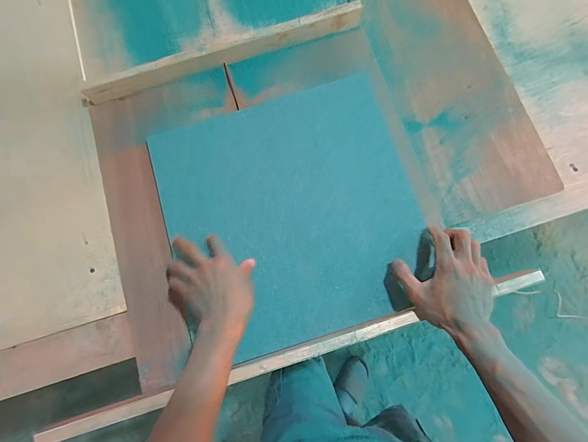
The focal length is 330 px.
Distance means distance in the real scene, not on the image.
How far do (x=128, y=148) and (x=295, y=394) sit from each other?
538mm

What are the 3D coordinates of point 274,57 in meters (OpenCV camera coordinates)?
(-0.036, -0.305, 0.610)

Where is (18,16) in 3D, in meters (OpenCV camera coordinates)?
(-0.521, -0.386, 0.618)

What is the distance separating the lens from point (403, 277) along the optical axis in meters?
0.458

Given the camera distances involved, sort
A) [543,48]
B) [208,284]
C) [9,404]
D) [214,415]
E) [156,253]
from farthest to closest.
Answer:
[9,404] → [543,48] → [156,253] → [208,284] → [214,415]

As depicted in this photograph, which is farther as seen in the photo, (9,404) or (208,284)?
(9,404)

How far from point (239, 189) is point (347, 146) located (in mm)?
196

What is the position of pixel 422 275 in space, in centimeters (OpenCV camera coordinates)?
(20.0, 8.4, 50.8)

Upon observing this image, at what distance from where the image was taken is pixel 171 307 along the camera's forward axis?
1.693 ft

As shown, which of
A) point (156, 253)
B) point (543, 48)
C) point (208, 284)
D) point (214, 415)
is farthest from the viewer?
point (543, 48)

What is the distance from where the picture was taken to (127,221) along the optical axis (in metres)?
0.547

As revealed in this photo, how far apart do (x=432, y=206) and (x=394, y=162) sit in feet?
0.315

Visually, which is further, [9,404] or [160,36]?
[9,404]

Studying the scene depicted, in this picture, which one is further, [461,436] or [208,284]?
[461,436]

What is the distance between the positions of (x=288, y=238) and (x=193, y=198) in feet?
0.555

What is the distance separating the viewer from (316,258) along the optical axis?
512 millimetres

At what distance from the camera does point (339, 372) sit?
1.201 meters

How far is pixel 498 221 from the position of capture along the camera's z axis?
538mm

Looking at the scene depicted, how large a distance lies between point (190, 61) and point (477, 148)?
1.706ft

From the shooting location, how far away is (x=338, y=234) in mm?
520

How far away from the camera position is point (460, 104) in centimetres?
58.1

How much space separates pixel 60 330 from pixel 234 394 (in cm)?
90.3

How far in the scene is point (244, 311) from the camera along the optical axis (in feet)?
1.331
